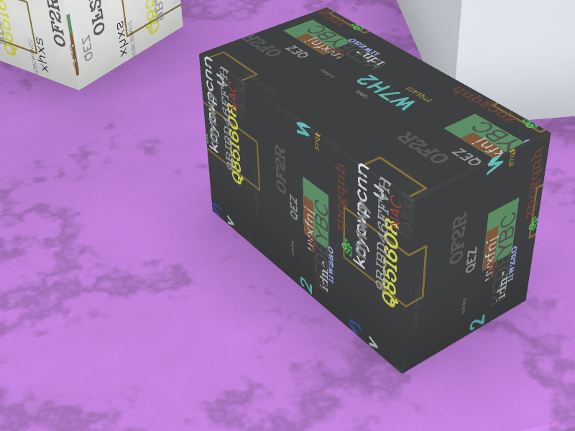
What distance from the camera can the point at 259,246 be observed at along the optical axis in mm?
433

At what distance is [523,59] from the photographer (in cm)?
49.1

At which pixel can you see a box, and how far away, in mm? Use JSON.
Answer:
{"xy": [374, 181], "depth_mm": 344}

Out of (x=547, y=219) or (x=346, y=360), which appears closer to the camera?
(x=346, y=360)

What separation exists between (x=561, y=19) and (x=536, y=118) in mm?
54

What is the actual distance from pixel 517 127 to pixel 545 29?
13.8 centimetres

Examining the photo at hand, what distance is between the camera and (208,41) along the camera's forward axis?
585 mm

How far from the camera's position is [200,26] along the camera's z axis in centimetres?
60.0

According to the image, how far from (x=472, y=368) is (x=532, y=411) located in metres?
0.028

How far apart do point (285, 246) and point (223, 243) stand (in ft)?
0.123

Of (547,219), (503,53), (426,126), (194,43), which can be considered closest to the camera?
(426,126)

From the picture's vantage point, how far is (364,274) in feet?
1.220

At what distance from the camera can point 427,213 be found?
339 mm

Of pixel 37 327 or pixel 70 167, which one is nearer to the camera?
pixel 37 327

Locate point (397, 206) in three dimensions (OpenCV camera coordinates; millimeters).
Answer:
(35, -3, 339)

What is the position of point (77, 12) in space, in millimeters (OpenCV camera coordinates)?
(-105, -102, 524)

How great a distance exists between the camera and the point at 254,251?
436 millimetres

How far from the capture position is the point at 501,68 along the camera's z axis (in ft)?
1.616
